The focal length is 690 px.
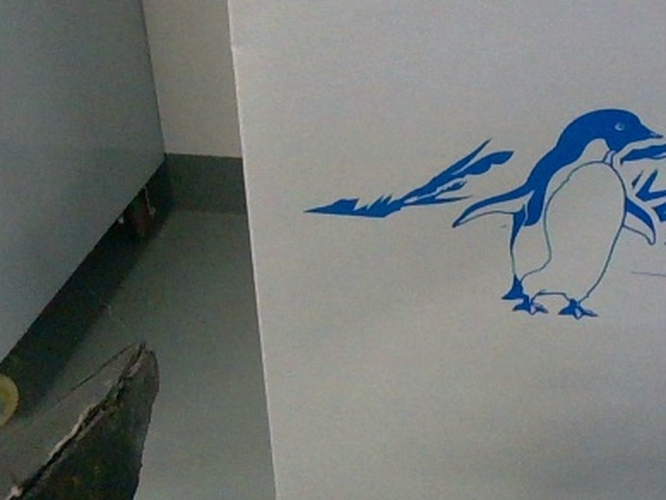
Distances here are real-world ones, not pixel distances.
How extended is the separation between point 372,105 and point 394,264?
0.096 m

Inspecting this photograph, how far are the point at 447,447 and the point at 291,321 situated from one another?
14.0 centimetres

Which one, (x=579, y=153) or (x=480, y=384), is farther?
(x=480, y=384)

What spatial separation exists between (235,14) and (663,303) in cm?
27.0

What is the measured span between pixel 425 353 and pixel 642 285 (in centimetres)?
13.3

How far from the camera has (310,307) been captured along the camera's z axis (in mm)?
420

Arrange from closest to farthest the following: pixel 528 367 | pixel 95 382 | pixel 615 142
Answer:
pixel 95 382 < pixel 615 142 < pixel 528 367

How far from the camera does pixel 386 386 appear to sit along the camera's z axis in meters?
0.443

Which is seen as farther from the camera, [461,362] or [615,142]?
[461,362]

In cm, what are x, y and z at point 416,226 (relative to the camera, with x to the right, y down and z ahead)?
(4.6, -1.3, 37.3)

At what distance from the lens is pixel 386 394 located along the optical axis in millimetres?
447

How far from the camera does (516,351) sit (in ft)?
1.319

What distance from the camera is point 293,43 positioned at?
0.332 m

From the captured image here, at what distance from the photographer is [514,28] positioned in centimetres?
30.4

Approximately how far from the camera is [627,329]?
14.79 inches

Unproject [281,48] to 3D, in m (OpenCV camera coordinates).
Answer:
(-0.025, -0.099, 0.335)

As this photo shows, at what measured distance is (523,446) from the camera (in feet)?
1.458

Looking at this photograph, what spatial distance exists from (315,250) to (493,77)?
0.142m

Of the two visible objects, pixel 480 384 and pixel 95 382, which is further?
pixel 480 384

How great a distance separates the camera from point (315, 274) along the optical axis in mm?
406

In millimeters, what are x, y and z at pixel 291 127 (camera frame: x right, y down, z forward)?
(-21, -64, 357)

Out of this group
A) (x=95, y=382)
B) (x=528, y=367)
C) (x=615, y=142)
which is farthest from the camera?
(x=528, y=367)

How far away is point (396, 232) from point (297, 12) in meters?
0.127
